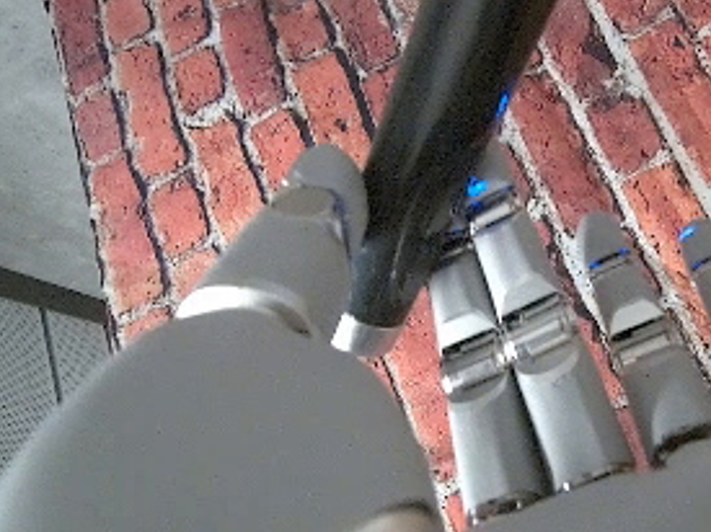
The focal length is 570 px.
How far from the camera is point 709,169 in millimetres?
509

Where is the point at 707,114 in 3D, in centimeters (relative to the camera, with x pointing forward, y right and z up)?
(52.8, 35.1, 14.5)

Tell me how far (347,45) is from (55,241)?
47.56 inches

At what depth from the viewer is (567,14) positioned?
0.633 meters

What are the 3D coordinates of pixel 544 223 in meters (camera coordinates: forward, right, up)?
(0.558, 0.188, 0.041)

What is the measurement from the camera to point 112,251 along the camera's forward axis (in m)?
0.769

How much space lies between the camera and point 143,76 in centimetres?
83.1

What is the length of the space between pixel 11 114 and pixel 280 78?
31.72 inches

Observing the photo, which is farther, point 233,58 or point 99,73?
point 99,73

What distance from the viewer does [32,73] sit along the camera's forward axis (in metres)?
1.271

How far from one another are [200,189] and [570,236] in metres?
0.426

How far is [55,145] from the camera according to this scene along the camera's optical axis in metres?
1.431

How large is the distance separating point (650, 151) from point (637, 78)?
81 mm

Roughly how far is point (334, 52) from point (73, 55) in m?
0.361

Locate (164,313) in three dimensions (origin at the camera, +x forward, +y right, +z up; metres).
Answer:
(0.710, -0.198, -0.052)

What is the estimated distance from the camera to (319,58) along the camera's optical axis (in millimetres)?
741

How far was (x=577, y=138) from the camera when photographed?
1.899 feet

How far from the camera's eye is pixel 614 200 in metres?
0.540

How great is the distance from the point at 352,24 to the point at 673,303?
488 mm
